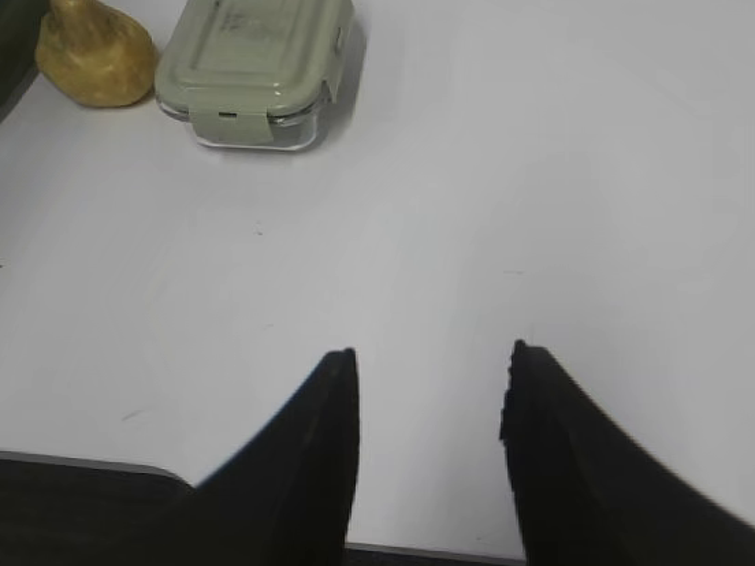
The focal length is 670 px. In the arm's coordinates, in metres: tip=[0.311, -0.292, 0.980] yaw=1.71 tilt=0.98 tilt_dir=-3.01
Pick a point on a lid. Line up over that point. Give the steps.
Lid: at (253, 52)
Spot straight below the gripper: (422, 560)
Error right in the picture ≈ -0.101 m
Error up in the picture ≈ 0.275 m
Picture right, in the arm's axes = (cos(yaw), sin(yaw)) = (cos(1.71), sin(1.71)) = (-0.139, 0.990)
Picture up, in the arm's axes = (-sin(yaw), cos(yaw)) = (-0.990, -0.139)
Move = error right · picture right + error up · picture up = -0.101 · (-0.139, 0.990) + 0.275 · (-0.990, -0.139) = (-0.258, -0.138) m
Target = tip + move = (0.311, -0.292) + (-0.258, -0.138) = (0.053, -0.430) m
Length of the move = √((-0.258)² + (-0.138)²) = 0.293 m
Lined up before the move (within 0.02 m)? 0.293 ≥ 0.02, so no
